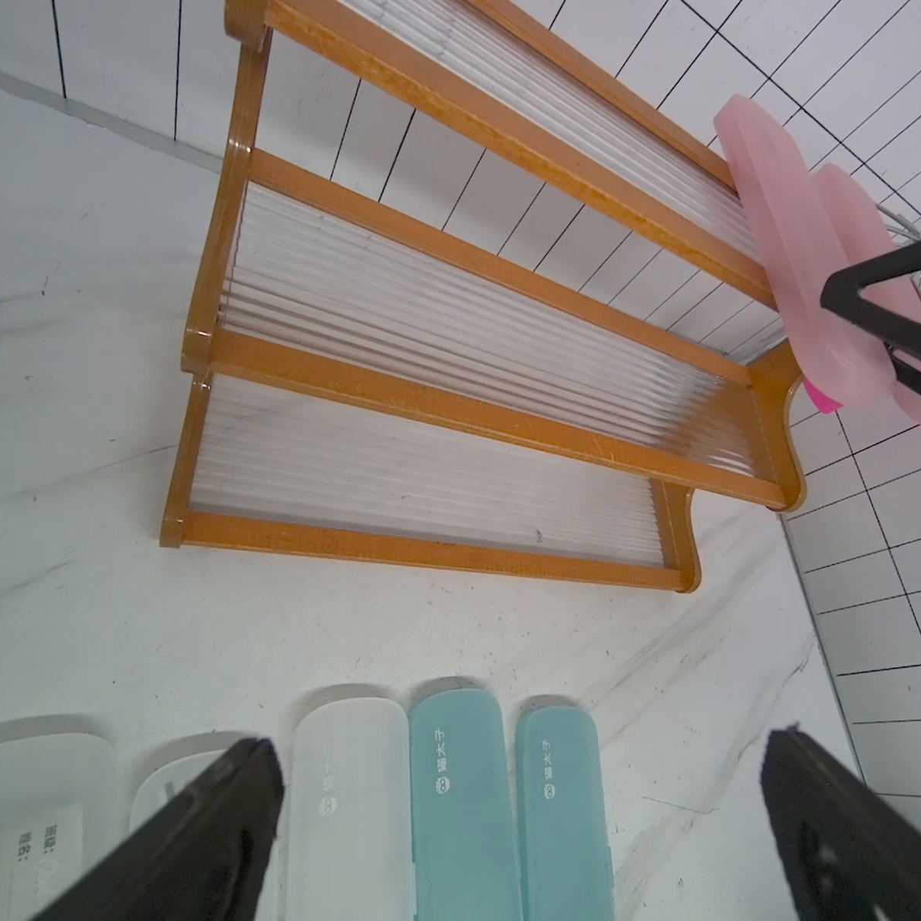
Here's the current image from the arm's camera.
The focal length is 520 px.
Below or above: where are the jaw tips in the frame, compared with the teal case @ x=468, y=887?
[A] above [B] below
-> [A] above
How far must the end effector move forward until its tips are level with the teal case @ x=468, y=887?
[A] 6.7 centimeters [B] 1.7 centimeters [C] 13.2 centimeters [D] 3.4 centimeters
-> [C] 13.2 centimeters
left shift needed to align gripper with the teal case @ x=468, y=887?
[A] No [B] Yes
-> [B] Yes
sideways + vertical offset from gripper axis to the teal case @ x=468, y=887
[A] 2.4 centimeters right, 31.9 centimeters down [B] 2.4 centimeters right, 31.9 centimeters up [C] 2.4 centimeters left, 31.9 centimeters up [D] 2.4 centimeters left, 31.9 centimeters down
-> [D] 2.4 centimeters left, 31.9 centimeters down
